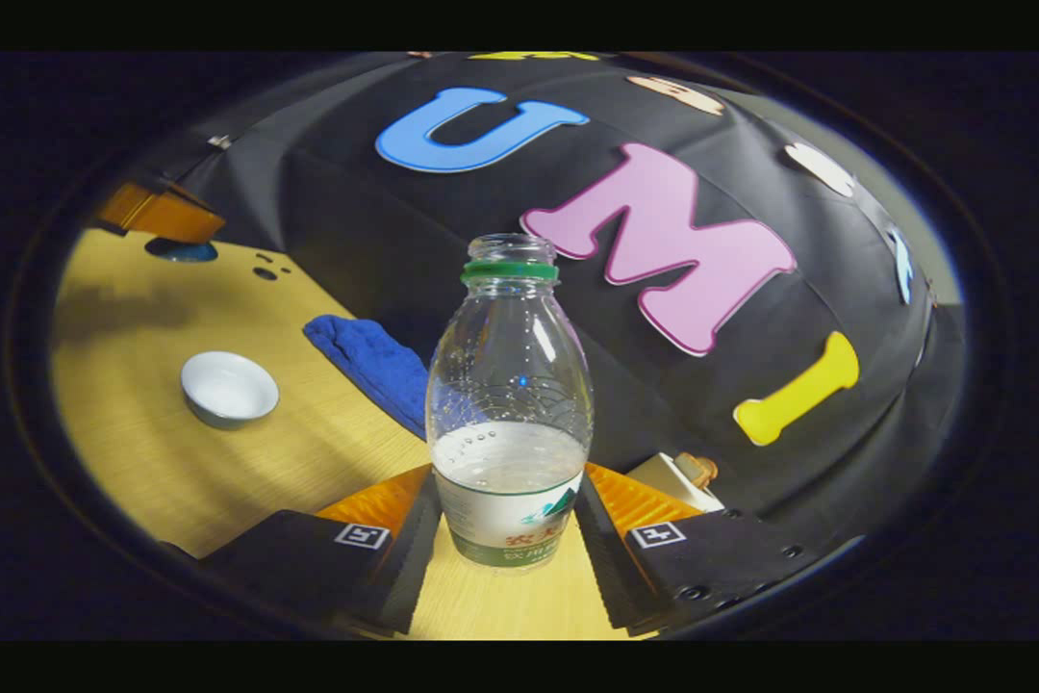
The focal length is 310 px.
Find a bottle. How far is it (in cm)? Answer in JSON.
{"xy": [508, 396], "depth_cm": 10.1}
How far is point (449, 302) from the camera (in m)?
0.549
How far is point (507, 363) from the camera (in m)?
0.101
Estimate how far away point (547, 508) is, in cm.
10.8
